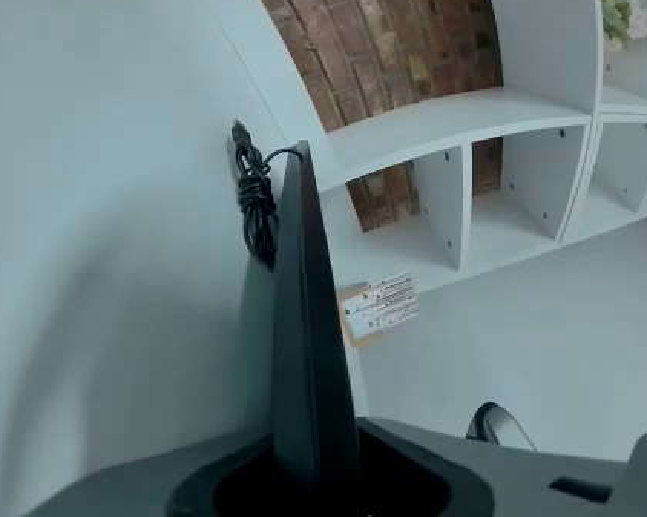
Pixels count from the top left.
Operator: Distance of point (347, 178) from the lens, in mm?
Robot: Approx. 304mm
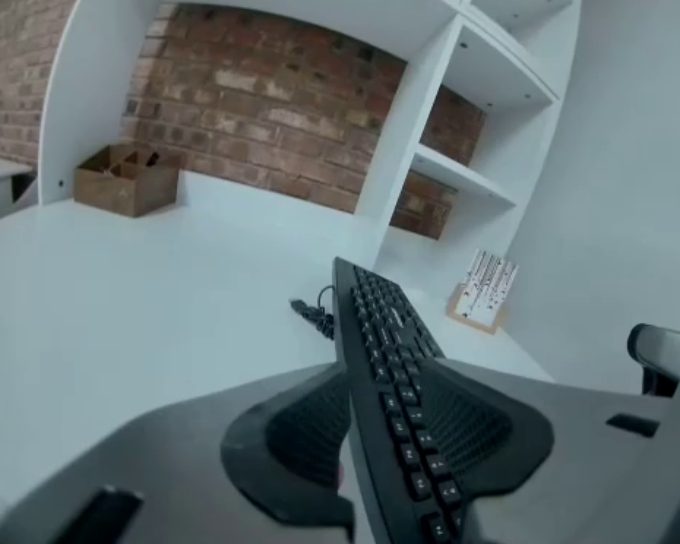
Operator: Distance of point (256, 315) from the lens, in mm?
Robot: Approx. 266mm
